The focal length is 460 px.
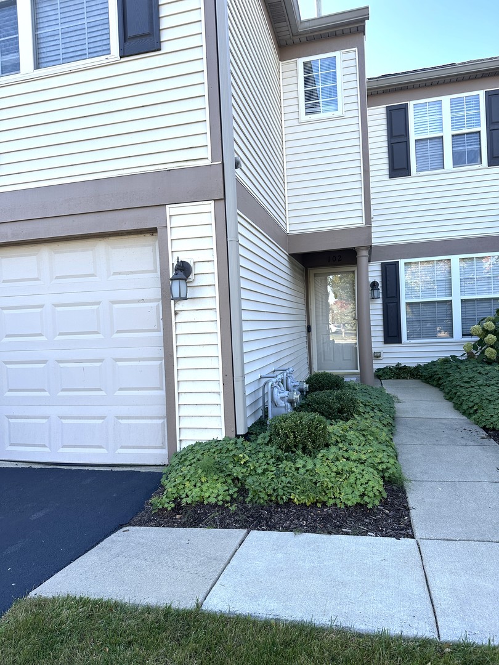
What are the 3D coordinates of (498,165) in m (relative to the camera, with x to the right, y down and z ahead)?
(5.04, -3.39, 9.39)

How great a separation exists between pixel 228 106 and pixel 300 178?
133 inches

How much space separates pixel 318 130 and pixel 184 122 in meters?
3.75

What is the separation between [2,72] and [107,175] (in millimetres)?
1782

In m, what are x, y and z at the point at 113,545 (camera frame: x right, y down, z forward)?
(-0.90, 1.42, 3.08)

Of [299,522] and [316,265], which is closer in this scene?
[299,522]

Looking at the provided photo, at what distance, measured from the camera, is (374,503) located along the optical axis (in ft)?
11.3

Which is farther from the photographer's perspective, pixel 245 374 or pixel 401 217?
pixel 401 217

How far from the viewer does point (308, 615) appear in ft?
7.38

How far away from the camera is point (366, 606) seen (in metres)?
2.30

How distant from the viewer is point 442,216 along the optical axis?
9633mm

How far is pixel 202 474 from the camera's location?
3725 millimetres

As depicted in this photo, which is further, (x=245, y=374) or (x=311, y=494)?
(x=245, y=374)

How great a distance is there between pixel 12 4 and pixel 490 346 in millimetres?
8155

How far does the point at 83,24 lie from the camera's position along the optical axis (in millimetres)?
4648

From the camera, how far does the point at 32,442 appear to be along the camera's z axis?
16.1 feet

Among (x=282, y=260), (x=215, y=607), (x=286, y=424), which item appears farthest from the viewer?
(x=282, y=260)

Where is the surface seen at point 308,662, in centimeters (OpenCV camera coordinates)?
(25, 138, 193)

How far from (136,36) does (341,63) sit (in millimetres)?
4128

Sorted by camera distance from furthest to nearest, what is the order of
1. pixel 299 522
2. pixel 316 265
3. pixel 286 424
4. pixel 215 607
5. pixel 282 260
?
pixel 316 265, pixel 282 260, pixel 286 424, pixel 299 522, pixel 215 607

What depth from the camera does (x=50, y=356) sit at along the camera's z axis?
15.9 feet

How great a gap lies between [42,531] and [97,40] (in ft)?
14.8

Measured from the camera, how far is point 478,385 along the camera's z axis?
6.70 metres
